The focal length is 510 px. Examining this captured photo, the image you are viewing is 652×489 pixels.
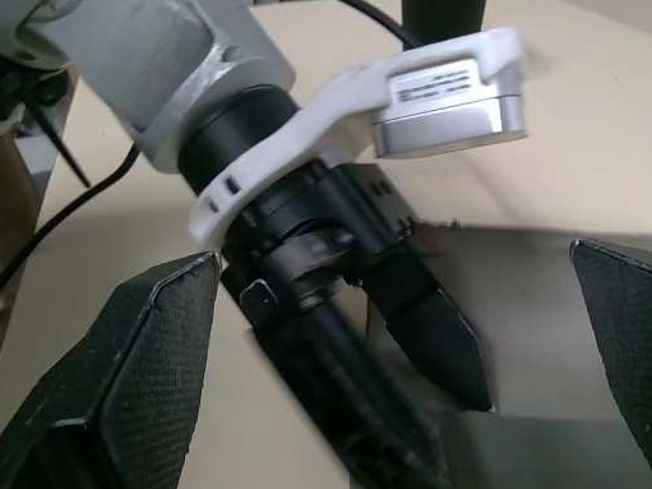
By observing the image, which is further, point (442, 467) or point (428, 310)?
point (428, 310)

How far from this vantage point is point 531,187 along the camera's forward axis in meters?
0.307

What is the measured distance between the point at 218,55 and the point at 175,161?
39 millimetres

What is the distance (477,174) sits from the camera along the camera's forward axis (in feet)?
1.055

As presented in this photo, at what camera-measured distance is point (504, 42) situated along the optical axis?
125 mm

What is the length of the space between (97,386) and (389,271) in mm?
124

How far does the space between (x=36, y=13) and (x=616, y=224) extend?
284 millimetres

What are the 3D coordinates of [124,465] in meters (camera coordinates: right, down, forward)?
(-0.024, 0.027, 0.062)

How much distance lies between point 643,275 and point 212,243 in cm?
11.6

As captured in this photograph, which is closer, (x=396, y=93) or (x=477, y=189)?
(x=396, y=93)

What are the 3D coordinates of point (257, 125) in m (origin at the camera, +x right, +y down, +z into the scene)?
(-0.021, -0.037, 0.157)

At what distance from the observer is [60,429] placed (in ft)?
0.185

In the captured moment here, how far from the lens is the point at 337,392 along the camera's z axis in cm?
13.3

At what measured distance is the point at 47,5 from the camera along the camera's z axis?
0.523 feet

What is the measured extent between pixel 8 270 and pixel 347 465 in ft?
0.744

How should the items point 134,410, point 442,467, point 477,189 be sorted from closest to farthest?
point 134,410 → point 442,467 → point 477,189

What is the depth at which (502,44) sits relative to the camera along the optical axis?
4.92 inches

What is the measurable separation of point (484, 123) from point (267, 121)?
67 millimetres

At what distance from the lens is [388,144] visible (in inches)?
5.49

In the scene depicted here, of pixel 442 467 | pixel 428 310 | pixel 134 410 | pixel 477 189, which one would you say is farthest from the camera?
pixel 477 189

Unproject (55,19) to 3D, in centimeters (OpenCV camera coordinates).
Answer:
(-8.7, -7.2, 16.2)

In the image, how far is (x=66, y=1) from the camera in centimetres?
15.8

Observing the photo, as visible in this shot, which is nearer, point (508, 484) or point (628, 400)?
point (628, 400)
